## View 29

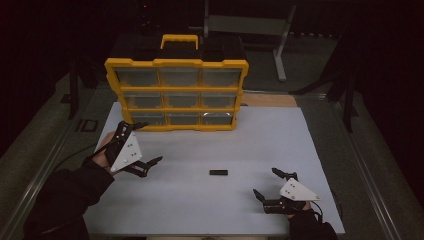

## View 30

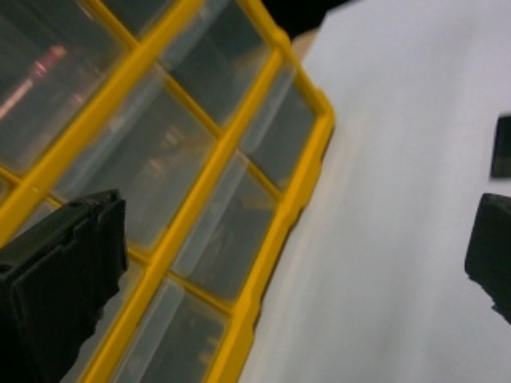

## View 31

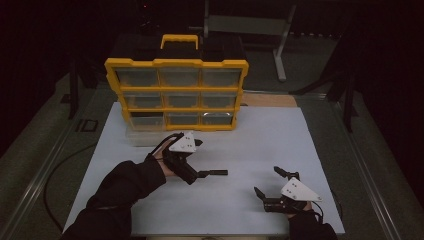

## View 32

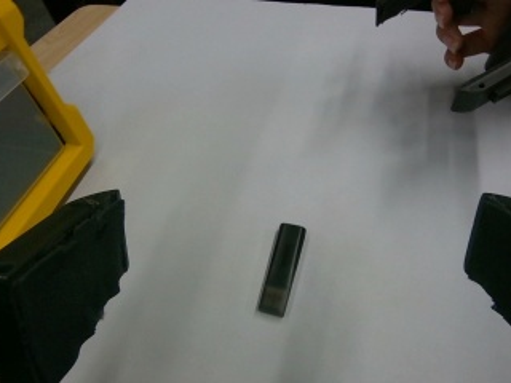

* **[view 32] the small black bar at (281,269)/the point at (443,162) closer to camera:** The small black bar at (281,269).
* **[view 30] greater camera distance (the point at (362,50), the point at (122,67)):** The point at (362,50).
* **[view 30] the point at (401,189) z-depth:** 305 millimetres.
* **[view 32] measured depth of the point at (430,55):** 364 millimetres.
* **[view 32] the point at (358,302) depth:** 210 millimetres.
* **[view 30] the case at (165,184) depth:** 262 millimetres.
